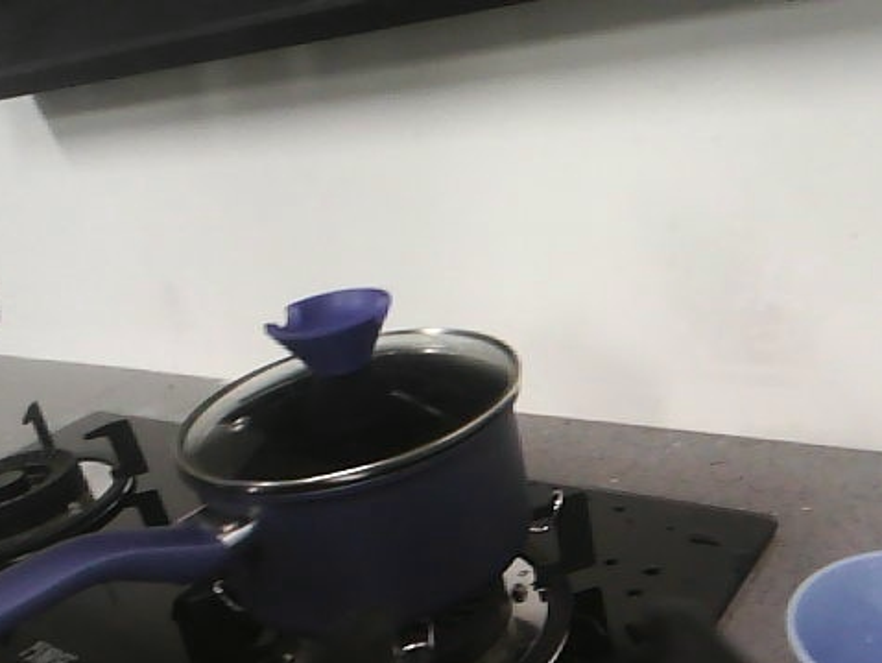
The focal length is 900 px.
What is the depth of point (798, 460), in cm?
59.8
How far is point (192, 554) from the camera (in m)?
0.361
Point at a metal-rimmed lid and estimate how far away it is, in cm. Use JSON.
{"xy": [417, 368], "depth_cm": 47.2}
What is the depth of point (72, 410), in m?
0.954
